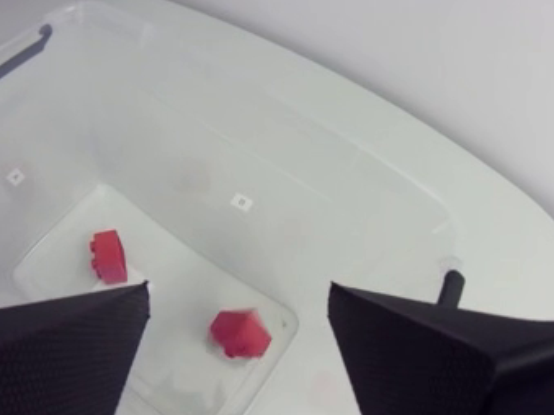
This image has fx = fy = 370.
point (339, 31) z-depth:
466 millimeters.
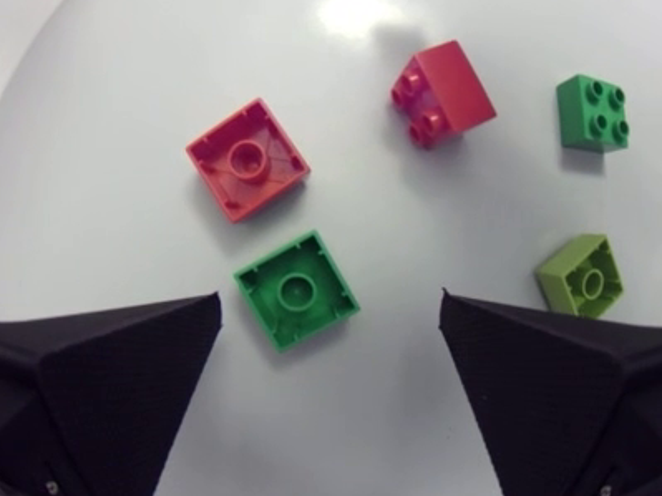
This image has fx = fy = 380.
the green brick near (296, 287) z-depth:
131 millimeters.
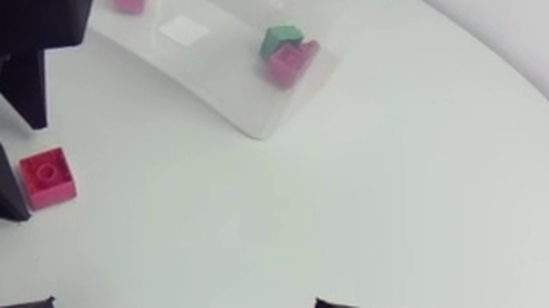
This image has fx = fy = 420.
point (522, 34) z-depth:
602 millimeters.
